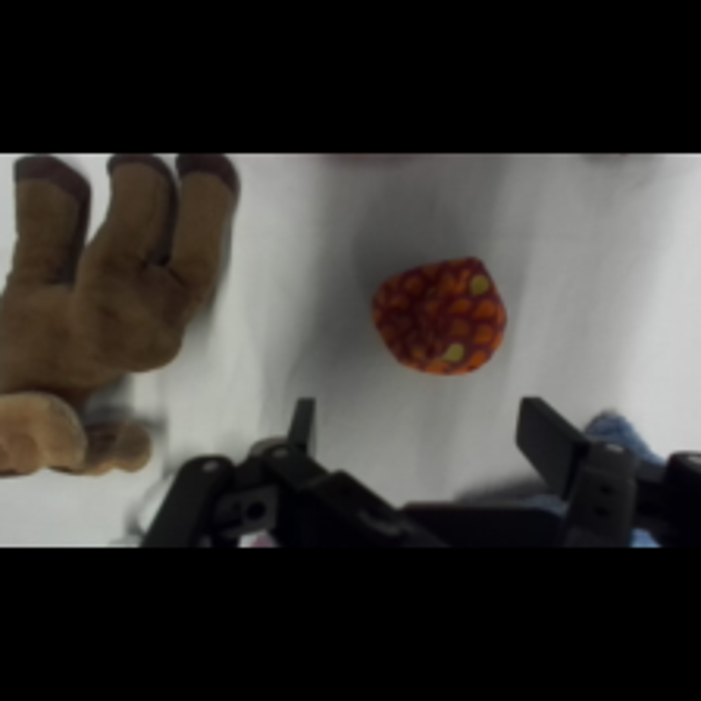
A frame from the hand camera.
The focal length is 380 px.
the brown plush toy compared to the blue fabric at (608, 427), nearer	the brown plush toy
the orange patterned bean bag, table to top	5.2 cm
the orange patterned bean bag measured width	6.5 cm
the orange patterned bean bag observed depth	20.4 cm
